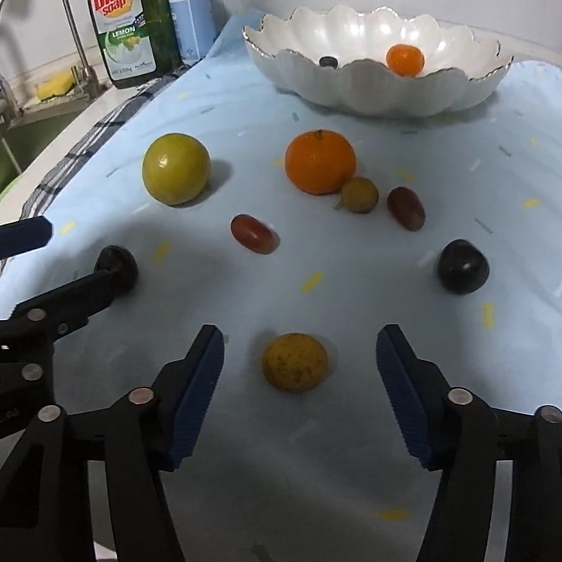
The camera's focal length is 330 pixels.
- Judging from the image, how far is the small orange fruit @ x=321, y=157 from the small yellow fruit @ x=176, y=165?
- 9.1 cm
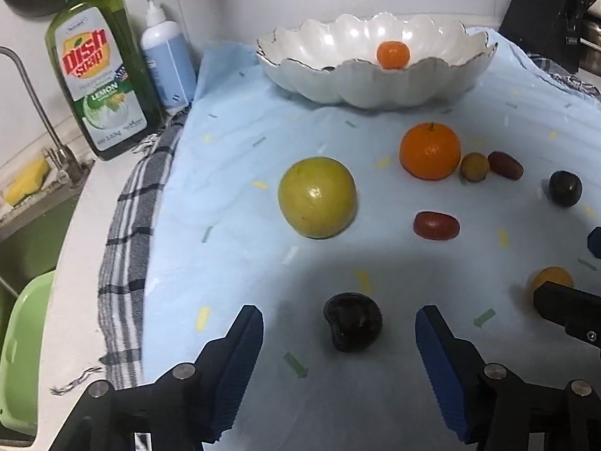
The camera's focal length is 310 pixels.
- Judging from the image, how far is the small orange fruit @ x=431, y=147 from the white bowl @ x=341, y=69?
- 10.1 cm
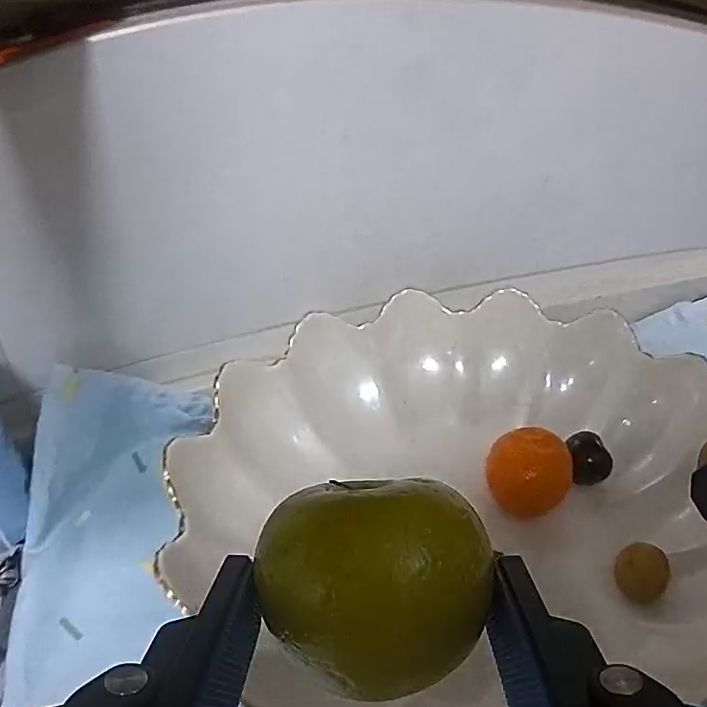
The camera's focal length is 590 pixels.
- Judging from the image, how far is the white scalloped bowl @ x=413, y=392 from the green apple @ x=370, y=573?
- 25.4 cm
